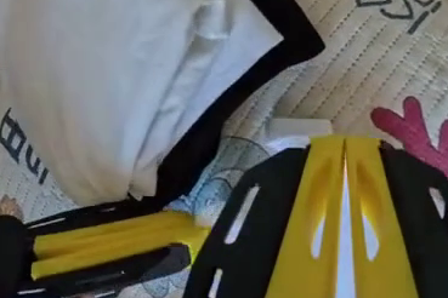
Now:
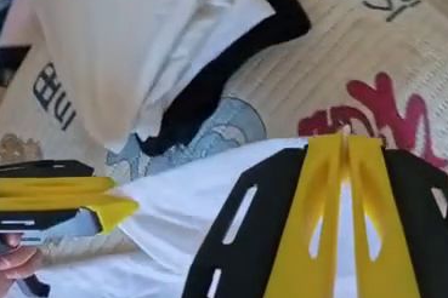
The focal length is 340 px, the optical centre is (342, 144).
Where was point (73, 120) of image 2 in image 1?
[47, 176]
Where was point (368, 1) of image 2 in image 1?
[385, 9]
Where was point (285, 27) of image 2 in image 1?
[296, 53]
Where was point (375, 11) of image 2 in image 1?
[395, 21]
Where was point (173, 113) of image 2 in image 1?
[168, 167]
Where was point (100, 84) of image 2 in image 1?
[74, 151]
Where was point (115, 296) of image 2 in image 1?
out of view
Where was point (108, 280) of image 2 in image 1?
out of view
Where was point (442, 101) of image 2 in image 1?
out of view
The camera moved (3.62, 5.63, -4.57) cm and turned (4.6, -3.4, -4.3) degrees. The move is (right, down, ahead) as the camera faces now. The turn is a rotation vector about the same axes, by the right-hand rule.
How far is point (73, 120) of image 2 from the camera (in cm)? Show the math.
In image 1: (47, 176)
Lens distortion: too large to triangulate
Estimated depth ≈ 29.4 cm
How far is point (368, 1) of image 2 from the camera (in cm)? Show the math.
In image 1: (385, 9)
Lens distortion: too large to triangulate
Estimated depth ≈ 33.1 cm
